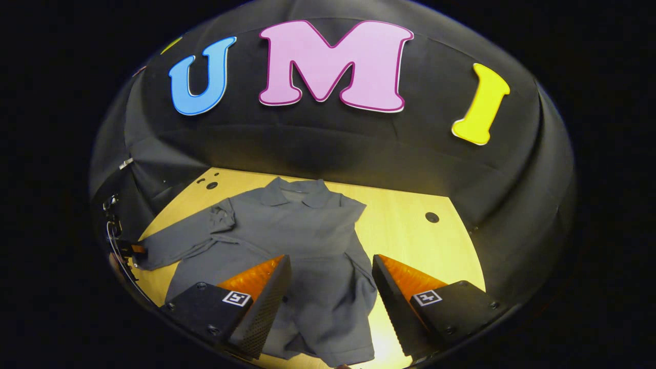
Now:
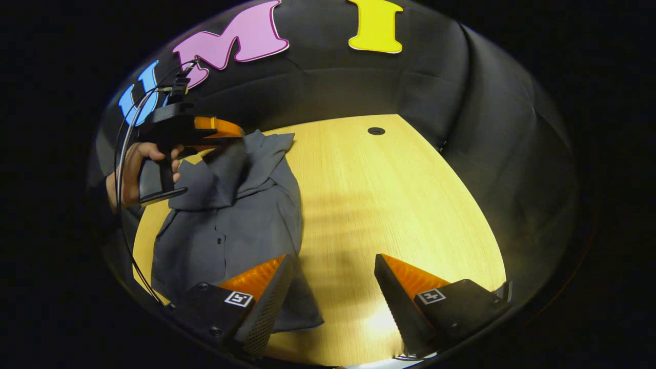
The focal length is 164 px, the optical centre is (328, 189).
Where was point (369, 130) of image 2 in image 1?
[426, 215]
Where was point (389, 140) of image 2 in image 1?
[442, 229]
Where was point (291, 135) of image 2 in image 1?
[363, 204]
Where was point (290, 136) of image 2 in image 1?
[363, 205]
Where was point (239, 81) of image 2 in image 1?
[331, 125]
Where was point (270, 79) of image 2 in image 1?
[364, 138]
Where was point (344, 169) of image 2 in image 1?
[406, 256]
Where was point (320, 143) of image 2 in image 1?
[386, 220]
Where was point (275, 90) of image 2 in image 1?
[363, 151]
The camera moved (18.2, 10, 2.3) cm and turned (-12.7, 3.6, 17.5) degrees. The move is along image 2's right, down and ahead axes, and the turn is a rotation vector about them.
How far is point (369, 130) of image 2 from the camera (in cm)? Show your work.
Match in image 1: (426, 215)
Lens distortion: too large to triangulate
Depth ≈ 49.5 cm
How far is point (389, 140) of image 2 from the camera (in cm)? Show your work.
Match in image 1: (442, 229)
Lens distortion: too large to triangulate
Depth ≈ 44.8 cm
